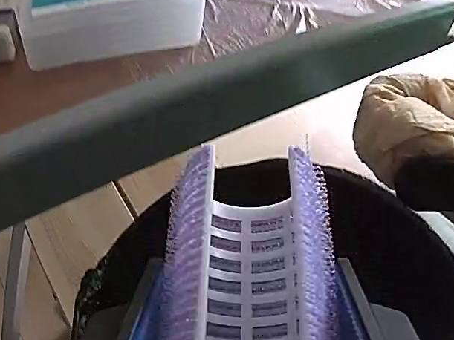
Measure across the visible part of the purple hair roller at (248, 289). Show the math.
Actual size: about 3.9 cm
Opposite edges: (162, 289), (337, 291)
Size in pixels = sqrt((337 - 162)^2 + (291 - 289)^2) = 175 px
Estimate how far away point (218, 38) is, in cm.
20.2
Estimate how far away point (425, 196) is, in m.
0.139
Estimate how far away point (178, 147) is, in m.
0.171
